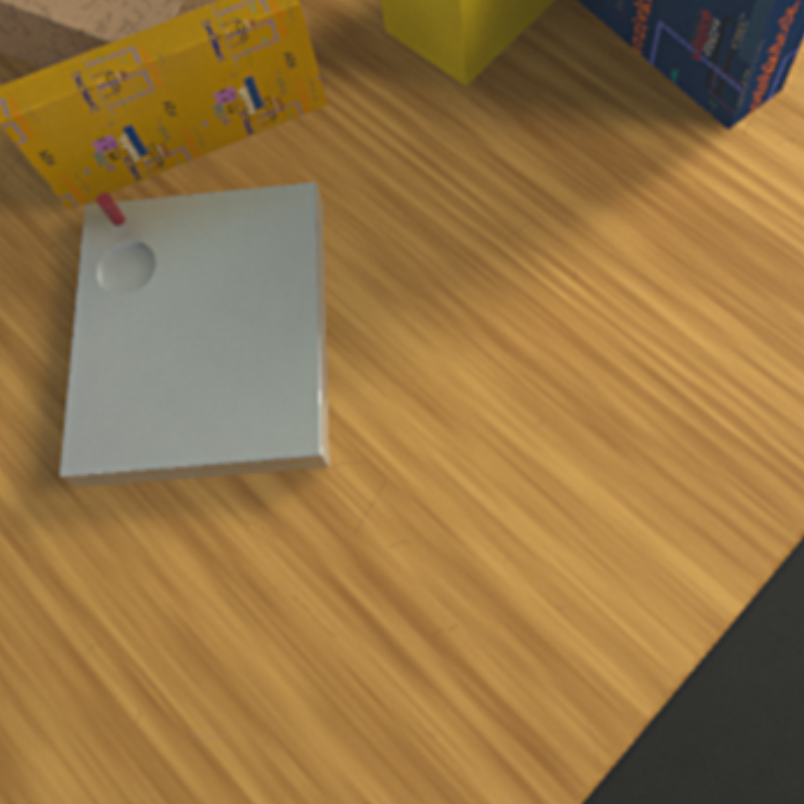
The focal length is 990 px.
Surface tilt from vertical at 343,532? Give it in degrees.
About 90 degrees
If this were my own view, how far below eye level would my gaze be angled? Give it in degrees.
About 70 degrees
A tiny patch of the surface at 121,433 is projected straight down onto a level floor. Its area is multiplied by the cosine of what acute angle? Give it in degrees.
About 0 degrees
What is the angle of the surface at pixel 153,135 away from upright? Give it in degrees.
About 0 degrees
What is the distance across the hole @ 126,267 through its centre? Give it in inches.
About 1 inch
